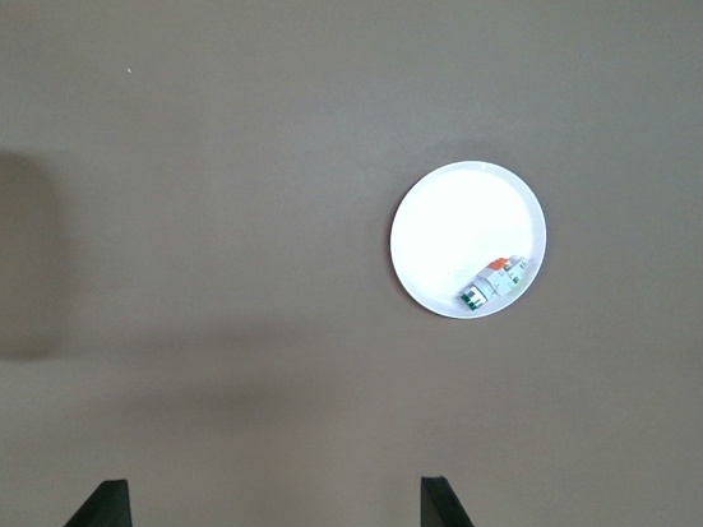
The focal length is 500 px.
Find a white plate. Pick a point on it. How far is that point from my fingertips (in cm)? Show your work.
Where the fingertips would meet: pixel (275, 488), depth ≈ 16.4 cm
White plate: pixel (471, 213), depth ≈ 58.8 cm
Forward = object depth - fingertip depth = 58.8 - 16.4 = 42.4 cm
Right of the fingertips ≈ 20.6 cm
Down from the fingertips ≈ -17.3 cm
Distance = √(forward² + right² + down²) = √(42.4² + 20.6² + (-17.3)²) = 50.2 cm
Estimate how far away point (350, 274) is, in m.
0.606
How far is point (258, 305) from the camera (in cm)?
61.2
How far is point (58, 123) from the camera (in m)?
0.578
